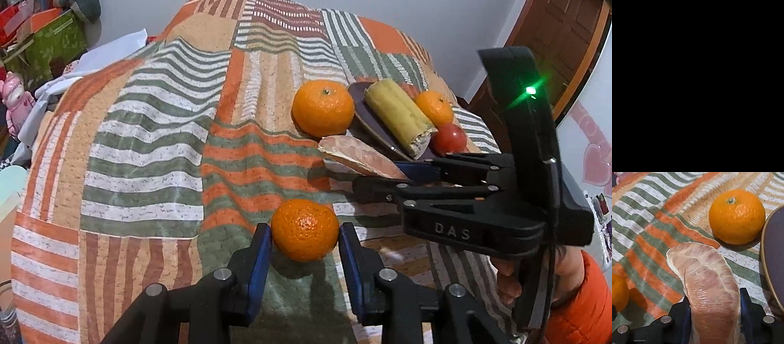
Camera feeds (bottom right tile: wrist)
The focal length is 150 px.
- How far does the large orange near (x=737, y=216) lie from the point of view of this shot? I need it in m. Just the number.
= 0.132
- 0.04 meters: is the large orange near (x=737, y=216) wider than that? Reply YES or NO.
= YES
